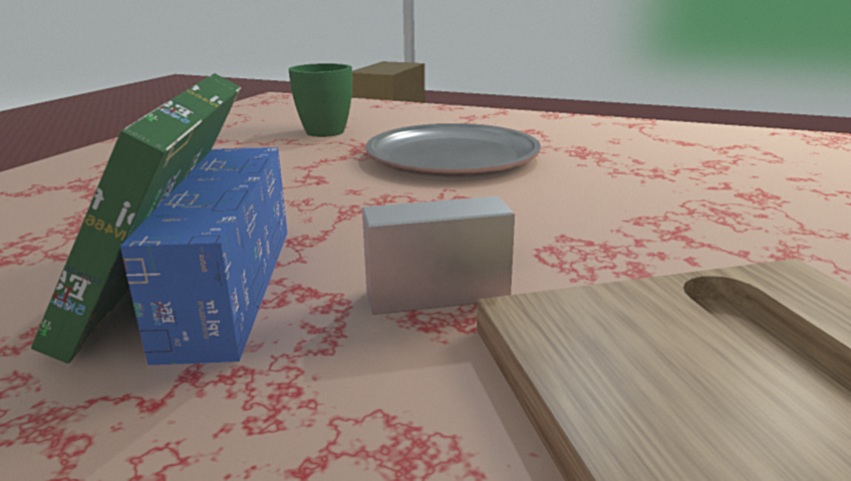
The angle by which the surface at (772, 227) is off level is 0 degrees.
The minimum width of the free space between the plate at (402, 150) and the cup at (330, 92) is 0.052 metres.
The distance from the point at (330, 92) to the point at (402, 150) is 0.092 metres.
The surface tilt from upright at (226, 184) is 90 degrees.
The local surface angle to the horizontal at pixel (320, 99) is 82 degrees.
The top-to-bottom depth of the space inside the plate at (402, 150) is 0.009 metres.
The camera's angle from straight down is 66 degrees.
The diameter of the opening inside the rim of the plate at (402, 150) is 0.134 metres.
